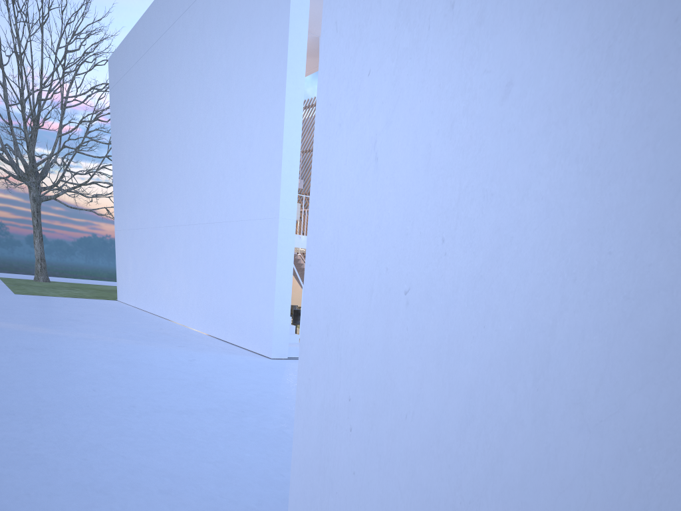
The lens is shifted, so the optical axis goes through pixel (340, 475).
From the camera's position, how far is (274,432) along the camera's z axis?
318cm

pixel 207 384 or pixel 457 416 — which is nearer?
pixel 457 416

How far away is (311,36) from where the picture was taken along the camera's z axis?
697cm

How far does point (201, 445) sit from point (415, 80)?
2149 millimetres

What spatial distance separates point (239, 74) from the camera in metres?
5.82

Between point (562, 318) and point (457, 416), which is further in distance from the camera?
point (457, 416)

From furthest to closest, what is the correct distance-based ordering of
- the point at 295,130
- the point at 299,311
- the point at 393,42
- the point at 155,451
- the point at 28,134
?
the point at 28,134, the point at 299,311, the point at 295,130, the point at 155,451, the point at 393,42

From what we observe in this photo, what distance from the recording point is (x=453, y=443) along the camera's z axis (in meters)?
0.91

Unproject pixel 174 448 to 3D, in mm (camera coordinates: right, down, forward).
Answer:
(-825, -133, 2721)

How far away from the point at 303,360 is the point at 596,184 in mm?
756

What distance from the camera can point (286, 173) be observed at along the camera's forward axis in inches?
209

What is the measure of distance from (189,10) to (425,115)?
8071 millimetres

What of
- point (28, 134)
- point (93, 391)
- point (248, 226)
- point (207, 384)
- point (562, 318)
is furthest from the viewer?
point (28, 134)

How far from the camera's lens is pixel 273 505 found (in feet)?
7.13

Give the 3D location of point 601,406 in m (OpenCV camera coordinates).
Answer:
(0.33, -0.09, 0.68)

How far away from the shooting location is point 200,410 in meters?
3.50

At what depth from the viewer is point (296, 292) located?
1098 cm

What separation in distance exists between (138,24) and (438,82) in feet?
34.6

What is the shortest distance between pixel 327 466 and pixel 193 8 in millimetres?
8007

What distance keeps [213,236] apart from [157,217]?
2567 millimetres

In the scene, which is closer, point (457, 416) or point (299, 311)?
point (457, 416)

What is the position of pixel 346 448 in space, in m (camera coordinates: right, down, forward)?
(0.01, -0.06, 1.18)

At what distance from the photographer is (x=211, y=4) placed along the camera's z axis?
245 inches
